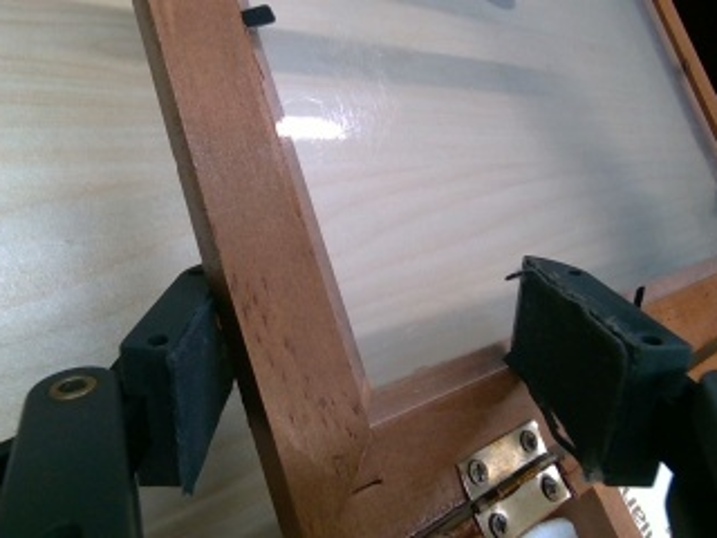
* **camera range to the spot at (666, 119) (meters):** 0.383
* **the spot at (19, 124) depth value (meters):** 0.122
* **sensor-to-spot at (240, 339) distance (meters):** 0.072
* **the spot at (126, 86) vs the spot at (390, 209) farther:** spot at (390, 209)
* **the spot at (697, 245) depth estimate (meters):** 0.307
* **Euclidean the spot at (126, 86)–the spot at (19, 124) (meters):** 0.033
* **est. distance the spot at (666, 119) to the spot at (697, 245) (meters):** 0.129
* **depth to the spot at (505, 77) (meters):** 0.275
